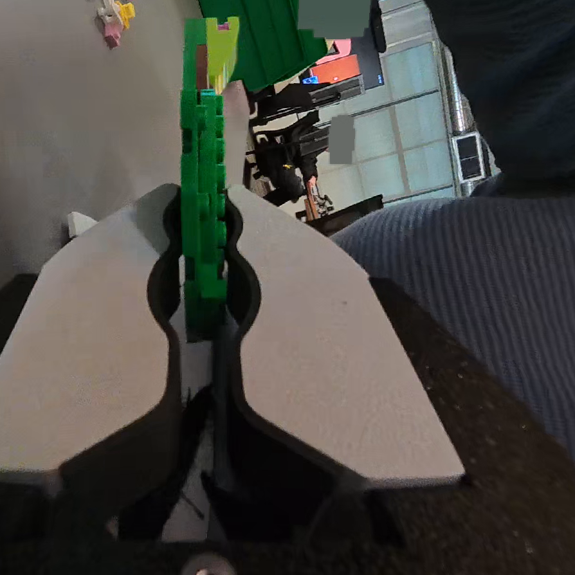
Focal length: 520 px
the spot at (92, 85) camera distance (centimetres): 19.6
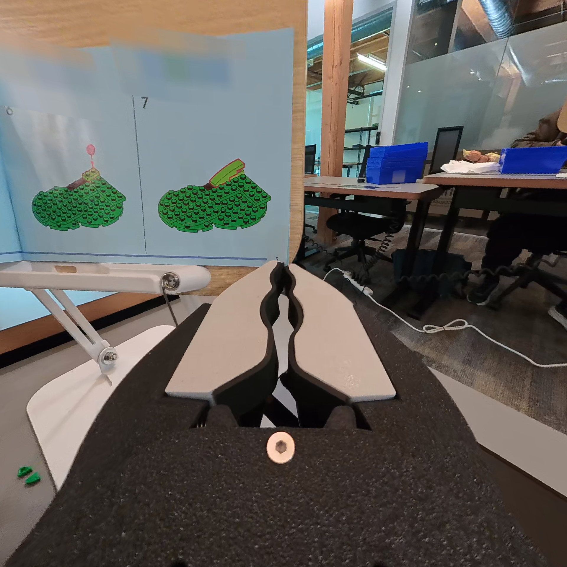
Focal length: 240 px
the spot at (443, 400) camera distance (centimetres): 6.2
